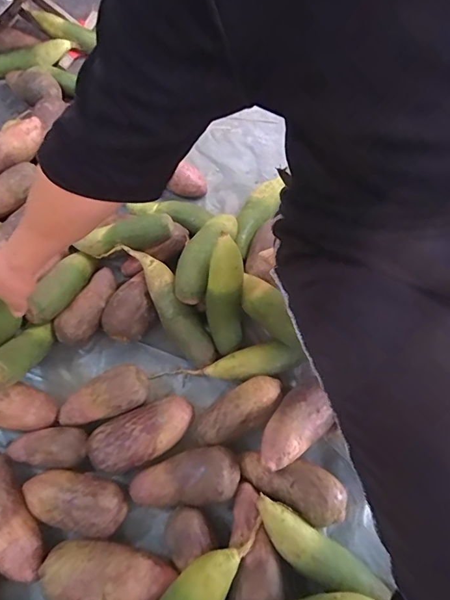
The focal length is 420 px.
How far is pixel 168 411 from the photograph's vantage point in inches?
23.30

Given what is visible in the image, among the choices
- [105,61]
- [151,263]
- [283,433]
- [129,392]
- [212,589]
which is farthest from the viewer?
[151,263]

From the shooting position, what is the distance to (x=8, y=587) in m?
0.549

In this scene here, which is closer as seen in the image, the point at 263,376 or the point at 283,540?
the point at 283,540

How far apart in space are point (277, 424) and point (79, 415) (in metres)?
0.282

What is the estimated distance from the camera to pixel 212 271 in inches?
24.23

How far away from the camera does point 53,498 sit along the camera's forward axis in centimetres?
54.6

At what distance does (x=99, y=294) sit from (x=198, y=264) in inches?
7.28

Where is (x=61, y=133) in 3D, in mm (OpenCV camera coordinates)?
(-125, -127, 319)

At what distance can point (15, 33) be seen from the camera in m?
1.065

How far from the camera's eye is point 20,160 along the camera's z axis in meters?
0.805

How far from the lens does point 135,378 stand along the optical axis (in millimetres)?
617

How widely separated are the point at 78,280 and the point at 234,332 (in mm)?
283

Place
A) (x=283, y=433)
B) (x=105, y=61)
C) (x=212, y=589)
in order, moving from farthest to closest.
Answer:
1. (x=283, y=433)
2. (x=212, y=589)
3. (x=105, y=61)

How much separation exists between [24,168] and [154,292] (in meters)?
0.375

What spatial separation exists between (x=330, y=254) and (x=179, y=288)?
31.8cm

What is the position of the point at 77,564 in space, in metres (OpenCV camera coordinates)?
(-0.176, 0.315, 0.507)

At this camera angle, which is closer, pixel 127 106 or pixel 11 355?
pixel 127 106

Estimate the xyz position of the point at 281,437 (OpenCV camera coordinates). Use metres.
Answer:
(0.074, 0.178, 0.549)

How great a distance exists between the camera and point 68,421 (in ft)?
1.996

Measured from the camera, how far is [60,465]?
1.953 ft

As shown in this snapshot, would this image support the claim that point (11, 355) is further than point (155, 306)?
No

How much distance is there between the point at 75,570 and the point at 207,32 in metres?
0.566
